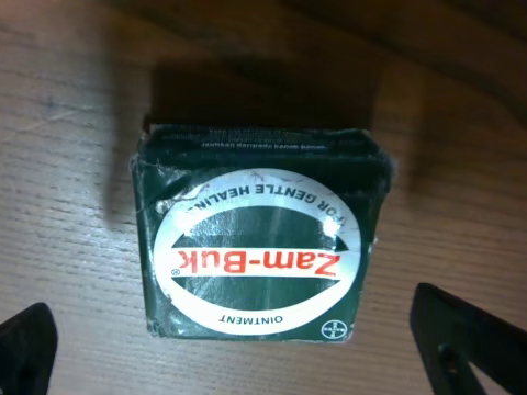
Exercise: find the lateral displacement from the fingertips to the dark green Zam-Buk box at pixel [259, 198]. Round it. -> Right 1 centimeter.
In the gripper's own frame, what's the up/down move from the current aim to the dark green Zam-Buk box? Round it. -> Up 3 centimeters.
